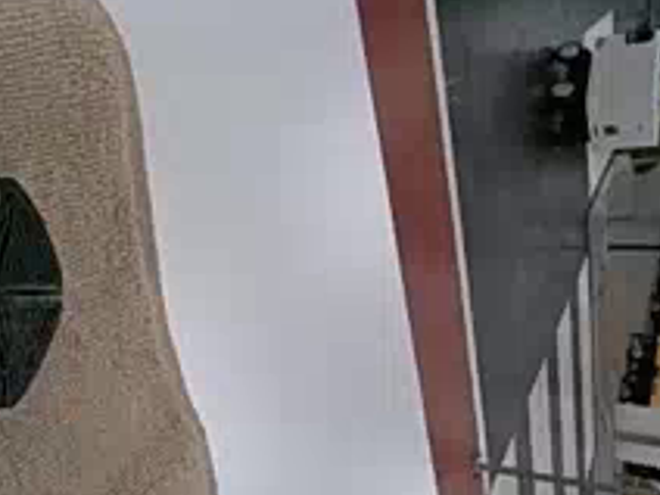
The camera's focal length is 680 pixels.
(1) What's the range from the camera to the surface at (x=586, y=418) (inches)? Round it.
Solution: The camera is 255 inches from the surface at (x=586, y=418).
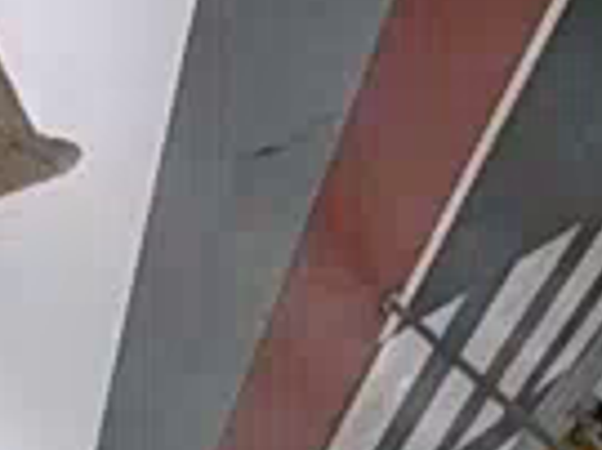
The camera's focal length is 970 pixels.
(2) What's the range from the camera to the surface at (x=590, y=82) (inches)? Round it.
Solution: The camera is 150 inches from the surface at (x=590, y=82).
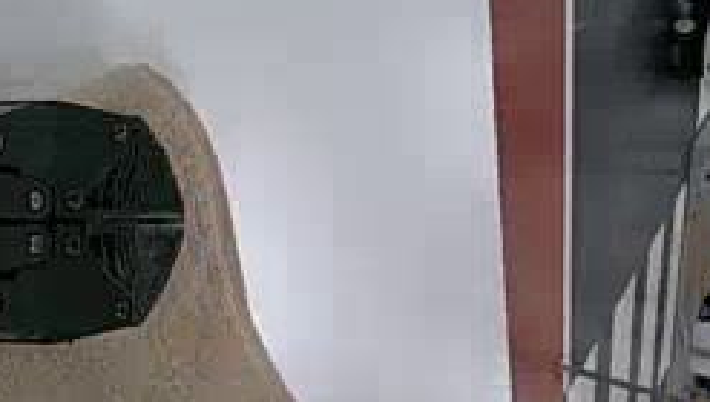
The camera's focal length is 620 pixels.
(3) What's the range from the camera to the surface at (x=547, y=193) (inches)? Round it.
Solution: The camera is 116 inches from the surface at (x=547, y=193).
